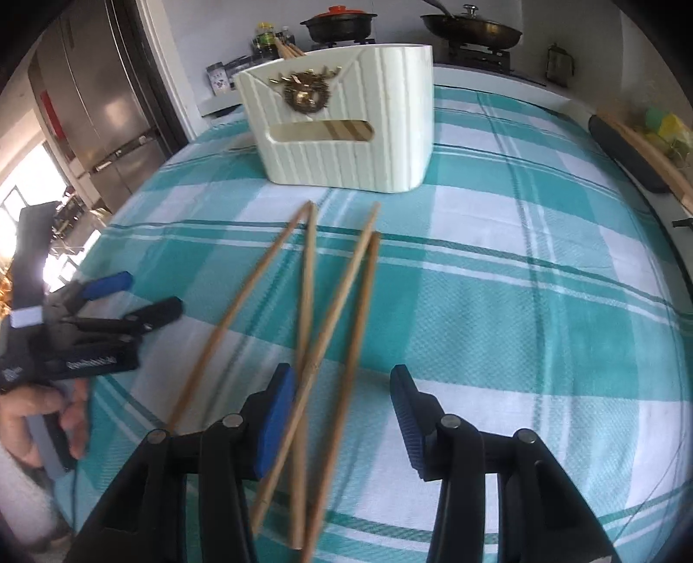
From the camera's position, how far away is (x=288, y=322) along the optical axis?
0.512 ft

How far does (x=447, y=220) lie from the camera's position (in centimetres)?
18.6

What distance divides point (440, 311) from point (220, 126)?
617 millimetres

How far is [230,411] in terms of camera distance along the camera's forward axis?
0.127m

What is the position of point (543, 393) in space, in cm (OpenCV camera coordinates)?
(10.8, 5.1, 10.6)

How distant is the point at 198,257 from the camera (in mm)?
207

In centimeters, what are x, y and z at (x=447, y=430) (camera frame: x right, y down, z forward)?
(3.3, 4.1, 7.1)

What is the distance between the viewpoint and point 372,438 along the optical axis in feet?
0.372

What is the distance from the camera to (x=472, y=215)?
185mm

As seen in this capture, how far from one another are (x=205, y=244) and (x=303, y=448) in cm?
18.9

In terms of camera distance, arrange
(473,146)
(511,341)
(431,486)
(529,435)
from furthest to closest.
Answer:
(473,146) → (511,341) → (431,486) → (529,435)

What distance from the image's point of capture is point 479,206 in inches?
7.50

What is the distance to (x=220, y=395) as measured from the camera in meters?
0.134

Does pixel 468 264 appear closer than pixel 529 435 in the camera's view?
No

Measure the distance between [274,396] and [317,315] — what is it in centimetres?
6.9

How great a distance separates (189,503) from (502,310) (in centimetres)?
21.3

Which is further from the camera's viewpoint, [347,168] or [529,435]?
[347,168]

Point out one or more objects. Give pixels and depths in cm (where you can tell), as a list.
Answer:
- cream ribbed holder [346,129]: 17.4 cm
- pan [471,28]
- steel fridge [100,100]
- dark board [627,151]
